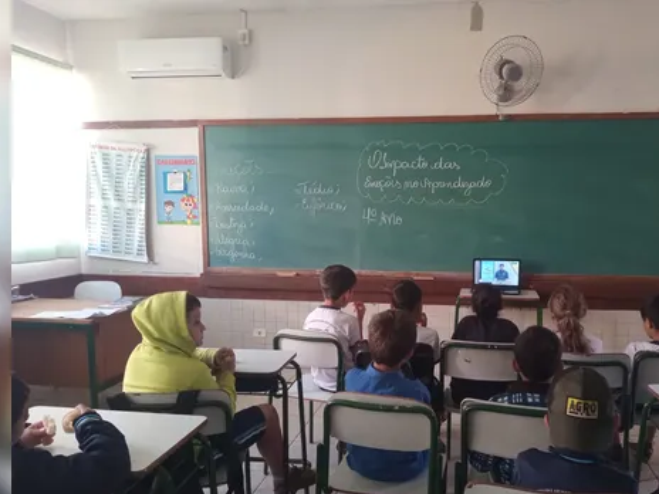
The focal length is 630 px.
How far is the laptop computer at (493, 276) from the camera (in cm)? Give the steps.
Opposite edges: (472, 276), (520, 276)
Actual size ≈ 34.0 cm
Size in pixels = 520 - 472 = 48 px
Depth = focal length × actual size / size in pixels = 630 × 34.0 / 48 = 446.2 cm
